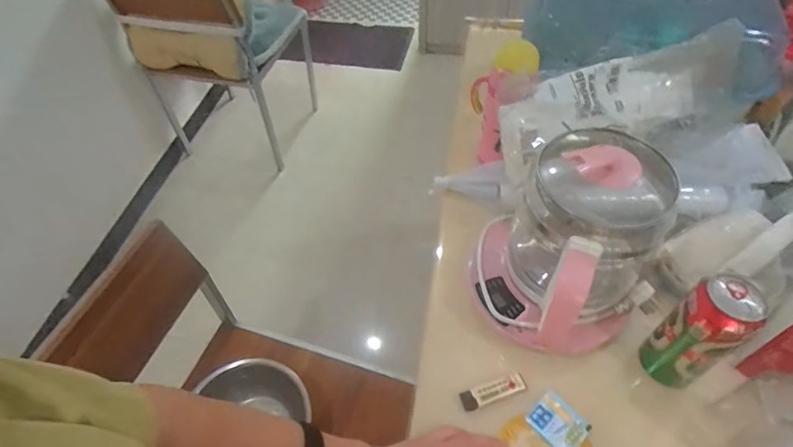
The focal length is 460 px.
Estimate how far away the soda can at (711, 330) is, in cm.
50.0
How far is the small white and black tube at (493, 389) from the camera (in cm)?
54.6
